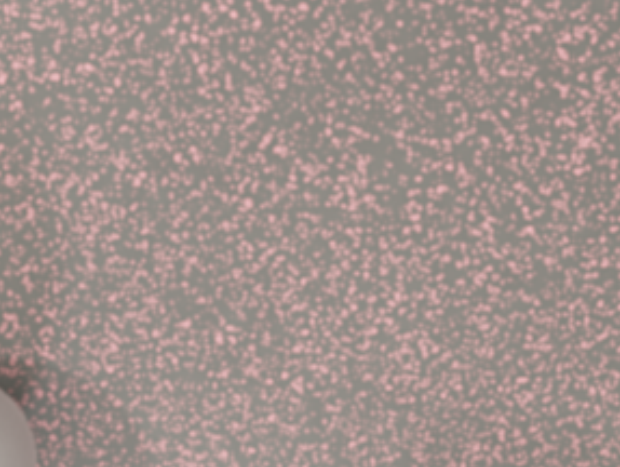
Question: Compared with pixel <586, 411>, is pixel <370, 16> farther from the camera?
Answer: no

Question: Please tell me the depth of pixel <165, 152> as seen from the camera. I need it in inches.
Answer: 7.1 in from the camera.

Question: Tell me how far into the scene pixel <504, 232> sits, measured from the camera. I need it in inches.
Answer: Pixel <504, 232> sits about 7.4 in away.

